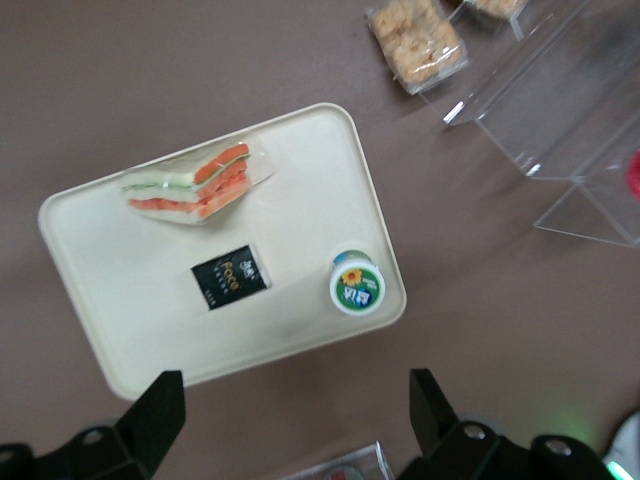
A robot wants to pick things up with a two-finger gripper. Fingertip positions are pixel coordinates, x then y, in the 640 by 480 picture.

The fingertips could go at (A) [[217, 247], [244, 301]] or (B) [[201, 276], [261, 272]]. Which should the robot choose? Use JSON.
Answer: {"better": "A", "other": "finger_hits_object"}

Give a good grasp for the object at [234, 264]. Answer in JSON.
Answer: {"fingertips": [[220, 244], [246, 302]]}

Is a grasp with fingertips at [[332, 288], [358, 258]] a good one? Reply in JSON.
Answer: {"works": false, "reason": "too_narrow"}

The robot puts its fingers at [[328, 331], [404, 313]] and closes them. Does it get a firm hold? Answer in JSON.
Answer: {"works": false, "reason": "misses"}

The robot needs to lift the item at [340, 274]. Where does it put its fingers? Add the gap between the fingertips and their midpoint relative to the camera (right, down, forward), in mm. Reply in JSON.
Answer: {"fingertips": [[321, 291], [390, 272]], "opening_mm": 76, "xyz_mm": [34, 45, 412]}

